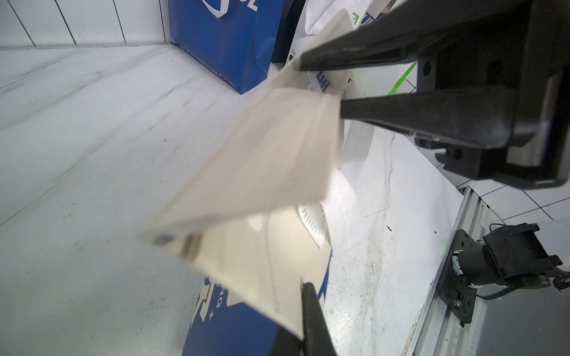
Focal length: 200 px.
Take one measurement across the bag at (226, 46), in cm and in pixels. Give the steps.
True span ≈ 19.0 cm
Edges: (180, 46), (273, 46)
Span in the image = 273 - 180 = 93 px
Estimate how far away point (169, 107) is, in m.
0.37
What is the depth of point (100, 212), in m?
0.25
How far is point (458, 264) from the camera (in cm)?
41.0
